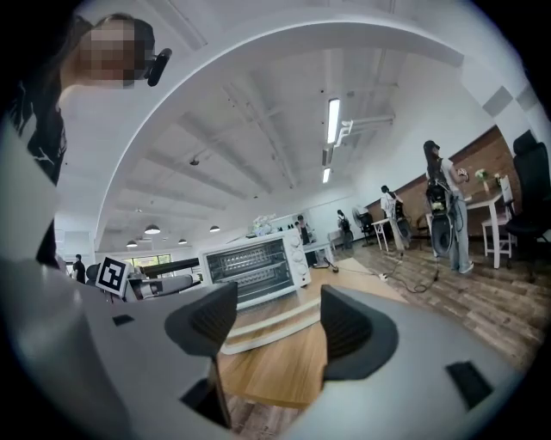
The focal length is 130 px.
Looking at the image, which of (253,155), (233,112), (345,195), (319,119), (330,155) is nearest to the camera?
(233,112)

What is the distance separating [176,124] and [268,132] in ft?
6.633

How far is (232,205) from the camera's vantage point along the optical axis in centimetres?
675.4

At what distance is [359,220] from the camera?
500.1cm

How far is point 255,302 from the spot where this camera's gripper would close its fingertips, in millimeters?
425

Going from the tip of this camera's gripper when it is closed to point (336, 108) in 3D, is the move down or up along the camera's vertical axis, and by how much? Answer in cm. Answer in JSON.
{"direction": "up", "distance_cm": 204.5}

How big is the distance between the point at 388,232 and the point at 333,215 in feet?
8.139

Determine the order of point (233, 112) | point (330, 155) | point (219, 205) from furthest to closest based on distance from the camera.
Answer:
point (219, 205) > point (330, 155) > point (233, 112)

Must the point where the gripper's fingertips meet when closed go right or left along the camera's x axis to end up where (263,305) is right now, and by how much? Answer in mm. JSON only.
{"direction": "left", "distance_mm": 45}

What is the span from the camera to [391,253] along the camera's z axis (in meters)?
2.434

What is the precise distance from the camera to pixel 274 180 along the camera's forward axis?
228.36 inches

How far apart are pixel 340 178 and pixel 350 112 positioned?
3.980m

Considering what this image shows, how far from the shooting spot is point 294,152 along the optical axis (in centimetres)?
389.6

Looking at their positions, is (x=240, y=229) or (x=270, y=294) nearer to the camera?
(x=270, y=294)

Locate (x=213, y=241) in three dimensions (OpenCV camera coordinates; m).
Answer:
(-3.405, 1.099, 6.491)

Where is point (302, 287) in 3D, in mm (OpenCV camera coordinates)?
(116, 308, 550)

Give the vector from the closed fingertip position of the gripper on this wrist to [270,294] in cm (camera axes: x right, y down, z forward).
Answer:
(-2.0, 24.6, 37.4)

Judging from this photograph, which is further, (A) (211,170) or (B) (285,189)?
(B) (285,189)

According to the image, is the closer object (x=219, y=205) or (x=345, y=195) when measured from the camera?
(x=345, y=195)

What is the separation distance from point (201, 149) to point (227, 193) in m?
2.930

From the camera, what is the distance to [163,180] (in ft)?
11.098

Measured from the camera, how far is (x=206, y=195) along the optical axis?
537.2cm

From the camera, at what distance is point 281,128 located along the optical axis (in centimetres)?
280.8

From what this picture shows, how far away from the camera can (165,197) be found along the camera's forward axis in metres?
3.943

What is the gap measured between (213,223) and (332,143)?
6626 mm

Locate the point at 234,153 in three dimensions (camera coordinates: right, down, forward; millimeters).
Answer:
(-1247, -1968, 3420)

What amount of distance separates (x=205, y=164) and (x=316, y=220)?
4.976 meters
